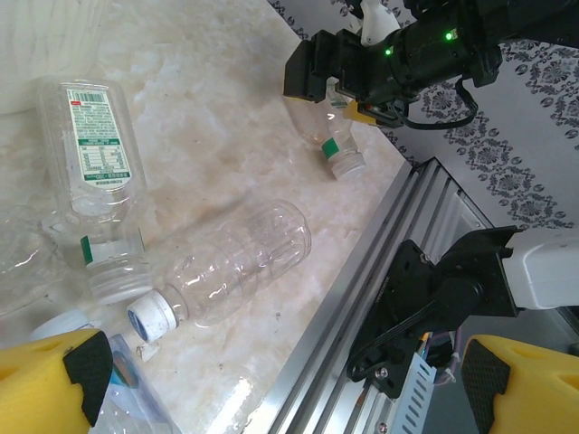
Does the green-and-white label at pixel (x=105, y=171) measure wider than 12 mm across? Answer yes or no.
Yes.

Is the green-and-white label at pixel (x=105, y=171) or is the bottle at pixel (x=274, y=240) the farther one from the camera?
bottle

Find the real distance, not the image one, between the green-and-white label at pixel (x=105, y=171) and the bottle at pixel (x=274, y=240). [mm]
153

